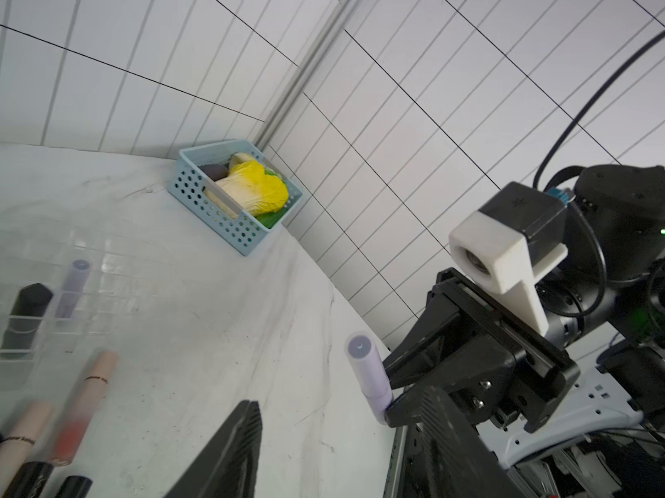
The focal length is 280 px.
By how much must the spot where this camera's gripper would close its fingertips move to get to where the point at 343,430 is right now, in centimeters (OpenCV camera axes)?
(2.0, 22.8, 36.1)

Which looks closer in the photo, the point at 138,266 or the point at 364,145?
the point at 138,266

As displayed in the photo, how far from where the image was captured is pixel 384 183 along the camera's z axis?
2.379ft

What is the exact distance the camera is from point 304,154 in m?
0.78

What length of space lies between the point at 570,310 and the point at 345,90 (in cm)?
67.7

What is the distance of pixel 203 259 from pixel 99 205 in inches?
6.26

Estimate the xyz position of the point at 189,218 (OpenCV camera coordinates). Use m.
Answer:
(-0.265, -0.053, 0.513)

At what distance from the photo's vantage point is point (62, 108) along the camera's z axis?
399mm

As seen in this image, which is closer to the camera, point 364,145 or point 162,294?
point 162,294

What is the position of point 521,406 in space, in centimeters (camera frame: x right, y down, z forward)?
(11.4, 8.9, 17.2)

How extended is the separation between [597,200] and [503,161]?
1.705ft

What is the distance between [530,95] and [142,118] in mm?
767

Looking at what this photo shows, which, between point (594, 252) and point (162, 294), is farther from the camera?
point (162, 294)

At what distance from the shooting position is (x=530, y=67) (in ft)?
1.93

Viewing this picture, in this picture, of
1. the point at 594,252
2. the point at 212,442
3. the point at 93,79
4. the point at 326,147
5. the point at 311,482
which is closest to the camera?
the point at 212,442

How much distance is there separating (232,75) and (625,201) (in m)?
0.64

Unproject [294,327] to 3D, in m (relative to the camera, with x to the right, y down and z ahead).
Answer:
(-0.072, 0.141, 0.531)

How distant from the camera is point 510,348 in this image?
6.66 inches

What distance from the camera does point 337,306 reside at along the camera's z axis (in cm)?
68.8

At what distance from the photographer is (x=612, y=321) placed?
207 mm

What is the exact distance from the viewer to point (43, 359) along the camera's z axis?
0.26m

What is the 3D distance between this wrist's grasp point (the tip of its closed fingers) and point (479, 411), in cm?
14.0

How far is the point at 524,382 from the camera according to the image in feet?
0.55

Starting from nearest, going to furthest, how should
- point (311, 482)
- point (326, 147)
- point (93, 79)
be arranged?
point (311, 482), point (93, 79), point (326, 147)

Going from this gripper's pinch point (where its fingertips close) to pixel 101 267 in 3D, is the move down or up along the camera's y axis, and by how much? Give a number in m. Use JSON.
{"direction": "up", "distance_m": 0.029}

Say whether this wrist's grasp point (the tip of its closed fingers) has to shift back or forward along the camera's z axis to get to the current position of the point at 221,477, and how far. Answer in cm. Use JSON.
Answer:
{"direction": "back", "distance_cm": 3.3}

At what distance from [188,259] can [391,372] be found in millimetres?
383
